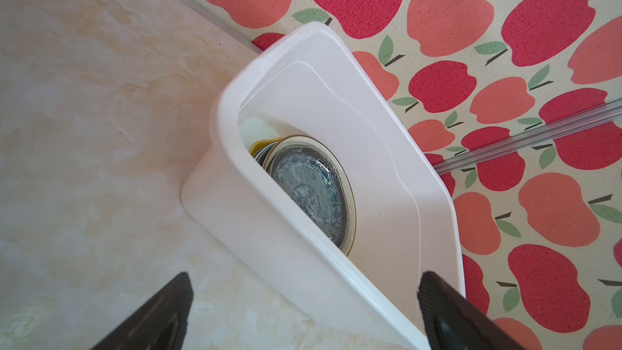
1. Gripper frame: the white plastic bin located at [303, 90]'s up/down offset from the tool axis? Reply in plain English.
You need 0.7 centimeters up.
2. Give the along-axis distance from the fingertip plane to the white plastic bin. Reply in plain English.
Looks like 27.5 centimeters.
